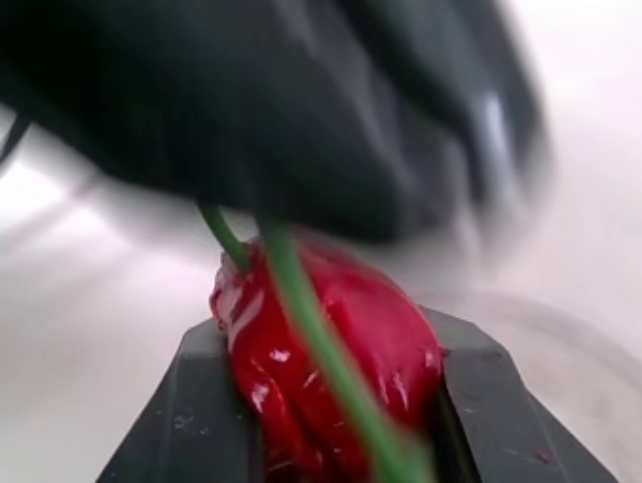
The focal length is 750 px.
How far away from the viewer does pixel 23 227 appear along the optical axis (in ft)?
0.874

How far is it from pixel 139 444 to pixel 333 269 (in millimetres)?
25

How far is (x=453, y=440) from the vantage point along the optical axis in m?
0.067

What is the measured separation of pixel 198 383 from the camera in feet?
0.232

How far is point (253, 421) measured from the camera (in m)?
0.067

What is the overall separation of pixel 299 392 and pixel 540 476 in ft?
0.071

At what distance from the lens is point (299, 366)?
6.9cm

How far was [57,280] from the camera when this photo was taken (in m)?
0.252

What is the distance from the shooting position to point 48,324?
0.244 m

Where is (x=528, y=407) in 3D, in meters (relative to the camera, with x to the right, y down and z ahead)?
(0.019, 0.015, 0.070)

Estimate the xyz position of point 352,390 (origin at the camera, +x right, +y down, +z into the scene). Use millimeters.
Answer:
(3, 14, 68)

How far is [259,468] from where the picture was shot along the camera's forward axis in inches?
2.47

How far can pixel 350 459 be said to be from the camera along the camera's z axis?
6.9 centimetres

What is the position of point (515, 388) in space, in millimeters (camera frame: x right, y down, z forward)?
(18, 14, 72)
